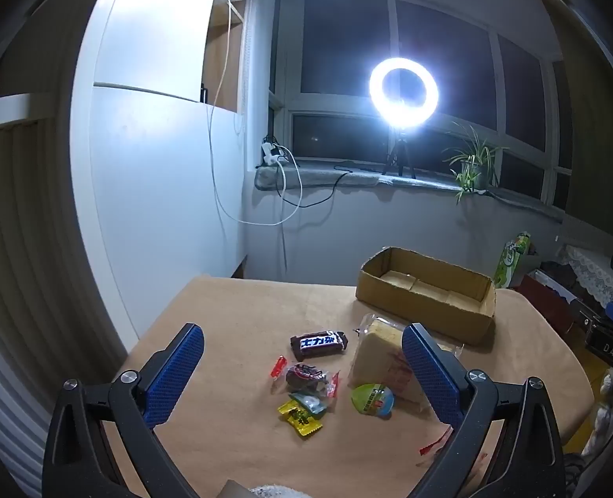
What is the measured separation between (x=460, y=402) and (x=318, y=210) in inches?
31.64

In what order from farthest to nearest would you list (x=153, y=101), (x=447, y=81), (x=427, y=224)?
(x=447, y=81) → (x=427, y=224) → (x=153, y=101)

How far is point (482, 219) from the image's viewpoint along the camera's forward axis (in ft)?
2.57

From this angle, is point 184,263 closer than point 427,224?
Yes

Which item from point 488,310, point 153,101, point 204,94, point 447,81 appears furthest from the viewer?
point 447,81

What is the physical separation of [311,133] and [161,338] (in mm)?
1471

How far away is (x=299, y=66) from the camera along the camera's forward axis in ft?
4.02

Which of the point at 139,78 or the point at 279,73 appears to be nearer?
the point at 139,78

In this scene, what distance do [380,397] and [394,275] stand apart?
0.34m

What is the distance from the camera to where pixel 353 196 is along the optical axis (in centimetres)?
80.8

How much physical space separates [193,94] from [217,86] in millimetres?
348

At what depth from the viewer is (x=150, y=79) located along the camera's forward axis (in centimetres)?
25.6

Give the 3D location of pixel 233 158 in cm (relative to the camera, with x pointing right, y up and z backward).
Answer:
(-22.5, 28.0, -68.7)

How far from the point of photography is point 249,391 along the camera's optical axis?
24.9 cm

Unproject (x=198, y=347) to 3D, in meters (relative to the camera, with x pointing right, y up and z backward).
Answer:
(-0.050, -0.045, -0.096)

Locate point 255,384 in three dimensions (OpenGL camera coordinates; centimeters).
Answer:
(-6.2, -16.8, -26.1)

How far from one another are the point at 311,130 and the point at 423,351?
1.58m

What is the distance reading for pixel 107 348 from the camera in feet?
0.81

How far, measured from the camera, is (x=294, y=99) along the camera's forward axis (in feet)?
4.33

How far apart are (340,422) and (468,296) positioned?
393 millimetres

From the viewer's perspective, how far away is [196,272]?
517 millimetres

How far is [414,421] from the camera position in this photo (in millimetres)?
207

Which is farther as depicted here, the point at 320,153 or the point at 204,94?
the point at 320,153
